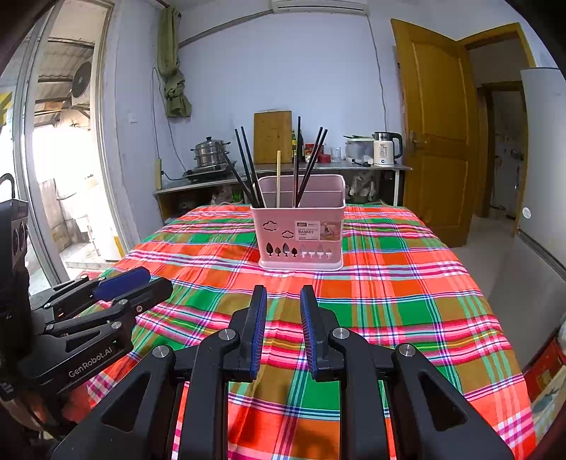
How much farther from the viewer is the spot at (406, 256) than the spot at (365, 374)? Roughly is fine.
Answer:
29 cm
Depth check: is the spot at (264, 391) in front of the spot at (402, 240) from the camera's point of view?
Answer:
yes
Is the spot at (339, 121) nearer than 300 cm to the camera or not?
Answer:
yes
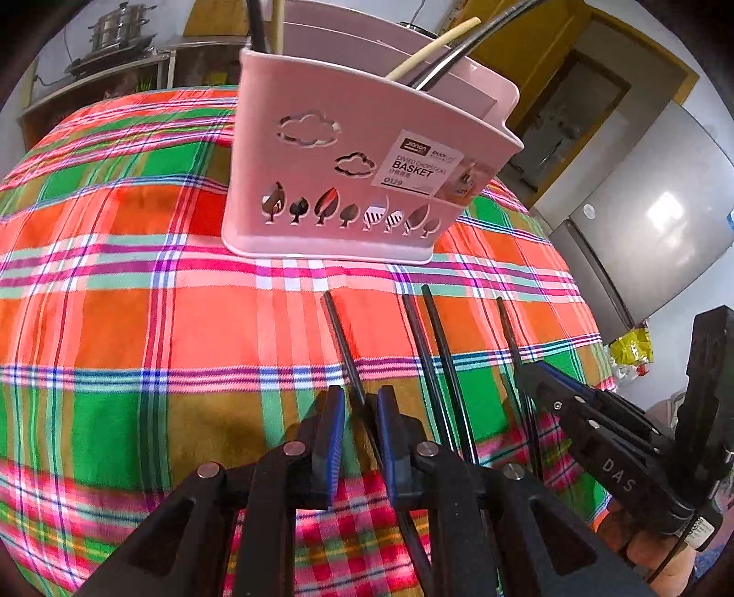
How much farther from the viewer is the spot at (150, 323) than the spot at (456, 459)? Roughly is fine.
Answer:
3 cm
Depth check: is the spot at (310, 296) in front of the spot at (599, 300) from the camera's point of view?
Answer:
yes
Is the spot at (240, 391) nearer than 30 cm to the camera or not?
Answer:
yes
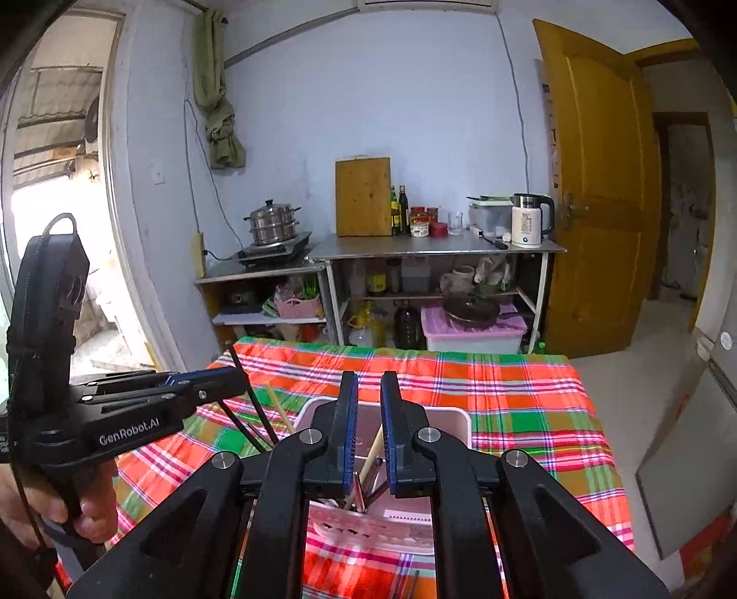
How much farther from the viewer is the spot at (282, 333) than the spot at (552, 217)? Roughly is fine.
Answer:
61 cm
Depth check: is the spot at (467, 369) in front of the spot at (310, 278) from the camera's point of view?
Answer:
yes
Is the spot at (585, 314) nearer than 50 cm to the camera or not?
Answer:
no
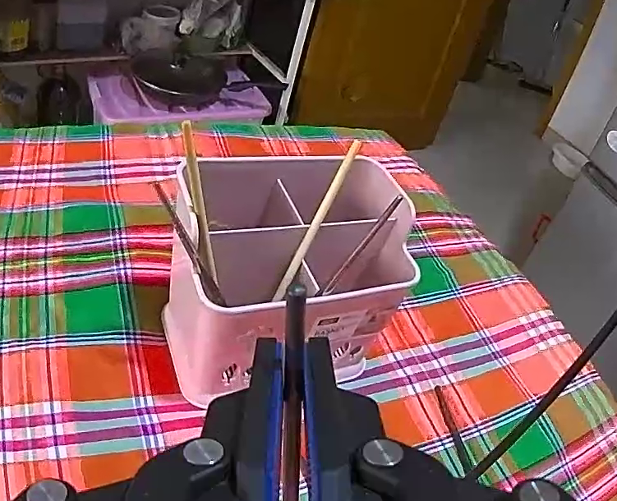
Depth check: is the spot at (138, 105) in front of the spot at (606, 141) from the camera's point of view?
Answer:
no
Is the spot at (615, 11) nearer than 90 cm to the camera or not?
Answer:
no
